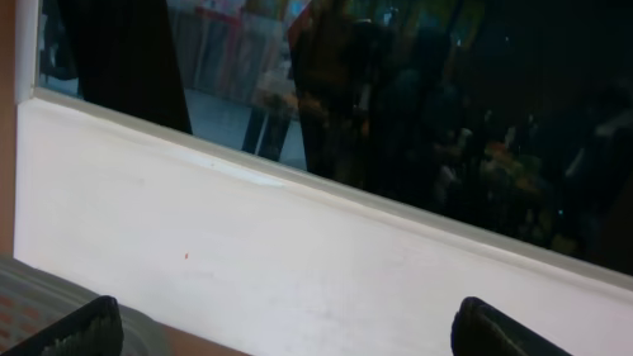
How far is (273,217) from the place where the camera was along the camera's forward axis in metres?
0.693

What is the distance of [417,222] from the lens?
2.228 ft

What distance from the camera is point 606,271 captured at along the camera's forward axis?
702 millimetres

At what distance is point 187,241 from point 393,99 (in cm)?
42.9

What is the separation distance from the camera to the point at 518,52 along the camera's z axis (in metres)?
0.615

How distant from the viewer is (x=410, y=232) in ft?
2.226

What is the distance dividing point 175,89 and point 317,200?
0.985ft

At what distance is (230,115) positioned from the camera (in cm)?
67.9

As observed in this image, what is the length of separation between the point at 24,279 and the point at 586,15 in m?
0.798

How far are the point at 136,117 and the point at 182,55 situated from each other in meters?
0.139

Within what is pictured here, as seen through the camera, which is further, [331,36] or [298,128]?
[298,128]

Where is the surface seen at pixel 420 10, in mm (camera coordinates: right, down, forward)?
(149, -242, 605)

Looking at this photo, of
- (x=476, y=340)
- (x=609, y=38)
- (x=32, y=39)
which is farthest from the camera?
(x=32, y=39)

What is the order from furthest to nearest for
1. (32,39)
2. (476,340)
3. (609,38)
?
1. (32,39)
2. (609,38)
3. (476,340)

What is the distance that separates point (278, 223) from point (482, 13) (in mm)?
443

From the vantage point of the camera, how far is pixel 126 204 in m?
0.707

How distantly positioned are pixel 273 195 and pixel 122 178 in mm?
267

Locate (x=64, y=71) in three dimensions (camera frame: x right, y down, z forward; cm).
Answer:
(-43.6, -18.4, 67.3)

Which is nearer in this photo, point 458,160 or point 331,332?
point 458,160

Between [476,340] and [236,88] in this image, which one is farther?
[236,88]

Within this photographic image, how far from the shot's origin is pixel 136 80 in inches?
26.35

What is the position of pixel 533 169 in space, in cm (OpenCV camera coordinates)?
(33.8, -1.4, 67.0)

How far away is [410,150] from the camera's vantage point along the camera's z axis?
2.217 ft
